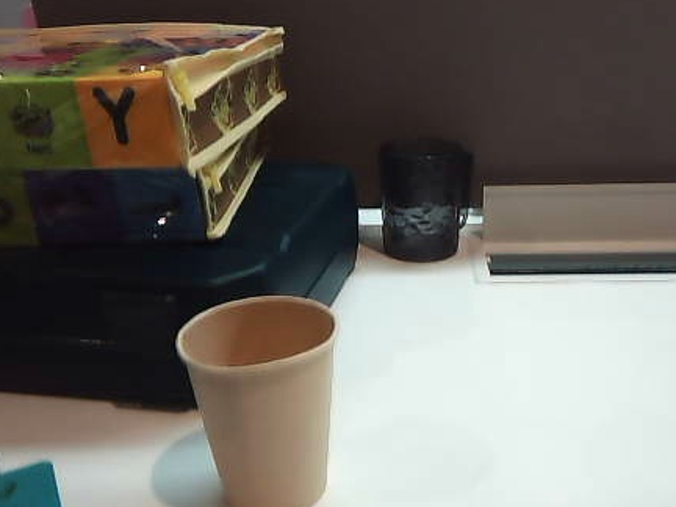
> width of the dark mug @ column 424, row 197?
8.4 cm
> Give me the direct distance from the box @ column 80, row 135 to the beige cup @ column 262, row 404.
20.4 cm
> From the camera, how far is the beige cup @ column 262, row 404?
31.9 cm
